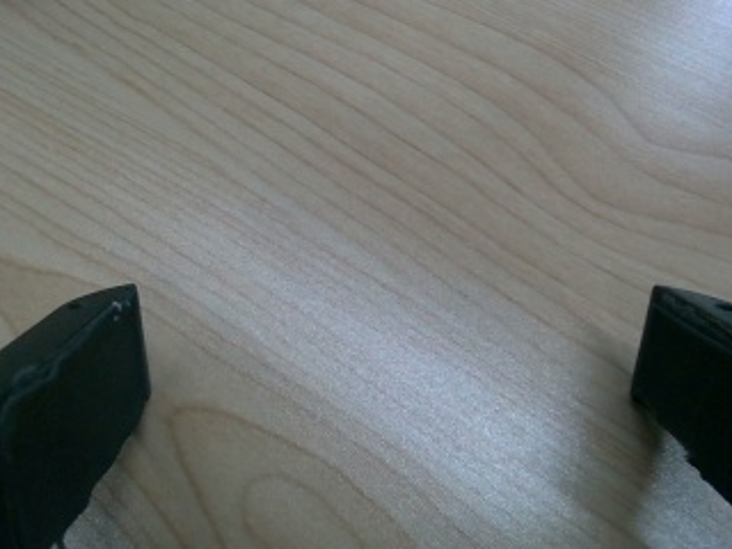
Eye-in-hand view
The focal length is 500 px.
(1) Camera distance of the spot at column 328, row 312?
Solution: Maybe 4.1 inches.
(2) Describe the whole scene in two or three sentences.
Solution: The camera looks down at a light wood-grain surface with nothing resting on it. Two black gripper fingers reach in from the left and right edges, held wide apart. Soft light reflects off the surface in places.
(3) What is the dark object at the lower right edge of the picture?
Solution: A black gripper finger
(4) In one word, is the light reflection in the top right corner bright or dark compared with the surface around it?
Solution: Bright
(5) What depth would a depth sensor at the camera report for the table at column 353, row 172?
Solution: About 4.7 inches.
